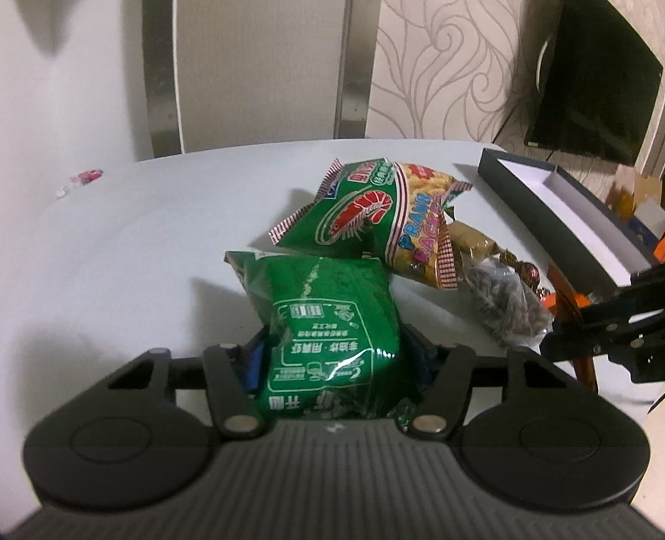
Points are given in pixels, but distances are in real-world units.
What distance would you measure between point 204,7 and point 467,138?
62.9 centimetres

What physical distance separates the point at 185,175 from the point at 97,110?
0.272m

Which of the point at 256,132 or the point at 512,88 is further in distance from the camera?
the point at 512,88

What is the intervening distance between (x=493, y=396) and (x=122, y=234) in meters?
0.326

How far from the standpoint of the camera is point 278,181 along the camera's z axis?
1.130 feet

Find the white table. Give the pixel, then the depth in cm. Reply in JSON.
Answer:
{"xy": [137, 230], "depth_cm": 26.3}

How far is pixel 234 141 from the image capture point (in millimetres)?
487

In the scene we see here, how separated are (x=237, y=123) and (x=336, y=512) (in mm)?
533

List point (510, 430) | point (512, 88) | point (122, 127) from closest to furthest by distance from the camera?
point (510, 430) < point (122, 127) < point (512, 88)

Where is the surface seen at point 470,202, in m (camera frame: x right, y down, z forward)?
(0.165, -0.079, 0.351)

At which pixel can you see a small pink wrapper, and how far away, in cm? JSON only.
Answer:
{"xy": [83, 178], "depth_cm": 32.8}

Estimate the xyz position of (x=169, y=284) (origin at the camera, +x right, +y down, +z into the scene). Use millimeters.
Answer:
(-122, 12, 217)

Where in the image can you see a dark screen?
[599,83]

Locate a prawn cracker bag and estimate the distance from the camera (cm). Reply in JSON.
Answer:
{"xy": [375, 217], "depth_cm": 20.8}

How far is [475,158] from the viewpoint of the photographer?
1.560 ft

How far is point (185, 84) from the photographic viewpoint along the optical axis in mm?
396

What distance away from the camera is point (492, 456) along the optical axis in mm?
49

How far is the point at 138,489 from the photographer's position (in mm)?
38

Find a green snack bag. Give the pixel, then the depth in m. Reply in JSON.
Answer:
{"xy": [327, 325], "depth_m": 0.117}

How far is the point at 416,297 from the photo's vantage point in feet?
0.755

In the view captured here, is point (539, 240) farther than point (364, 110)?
No

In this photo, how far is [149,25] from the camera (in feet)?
0.993
